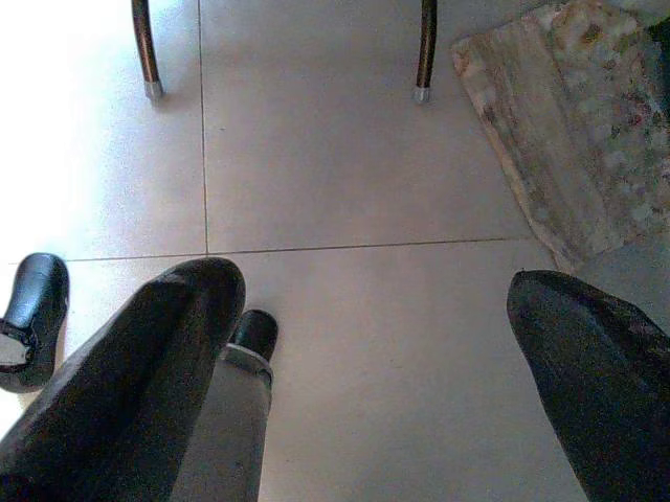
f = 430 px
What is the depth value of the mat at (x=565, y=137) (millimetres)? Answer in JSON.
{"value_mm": 686}
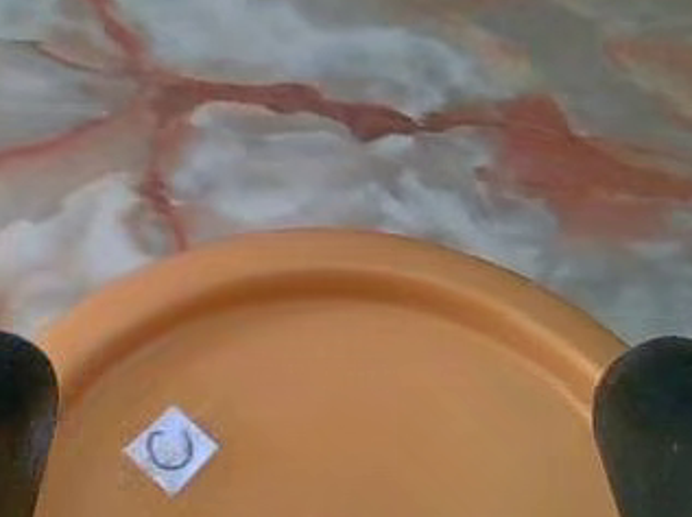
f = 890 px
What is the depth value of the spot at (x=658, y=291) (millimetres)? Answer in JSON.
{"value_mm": 243}
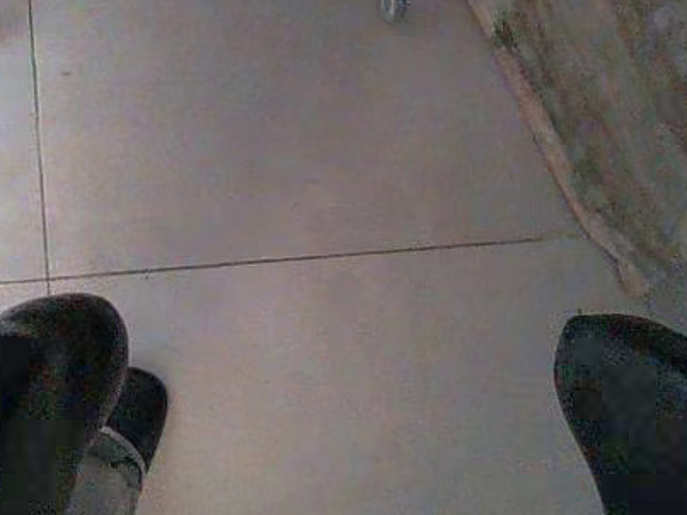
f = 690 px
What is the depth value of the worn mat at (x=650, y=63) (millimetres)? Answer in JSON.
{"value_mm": 717}
